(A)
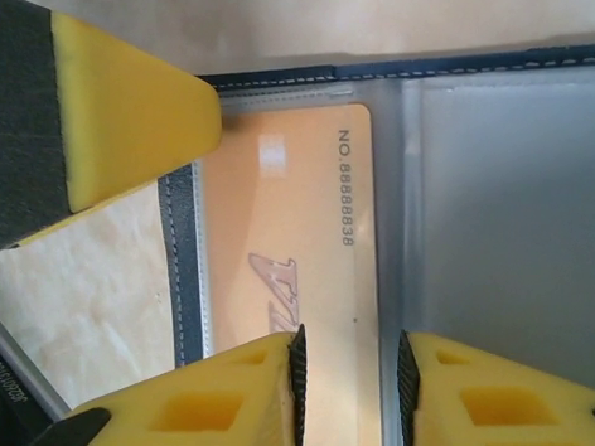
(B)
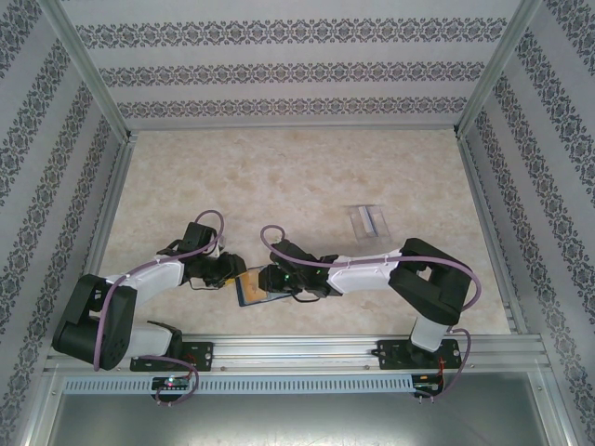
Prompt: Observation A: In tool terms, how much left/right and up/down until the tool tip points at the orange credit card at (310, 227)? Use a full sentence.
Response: Aligning the claw with the orange credit card at (310, 227) in the gripper's own frame takes 10 mm to the left and 8 mm up.

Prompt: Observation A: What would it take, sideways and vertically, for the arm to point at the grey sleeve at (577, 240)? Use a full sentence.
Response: Aiming the tool tip at the grey sleeve at (577, 240) without moving forward requires 40 mm to the right and 22 mm up.

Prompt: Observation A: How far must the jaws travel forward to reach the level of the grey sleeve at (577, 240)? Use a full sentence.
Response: Ignoring sideways offset, the grey sleeve at (577, 240) is ahead of the fingertips along the gripper's pointing direction by 6 mm.

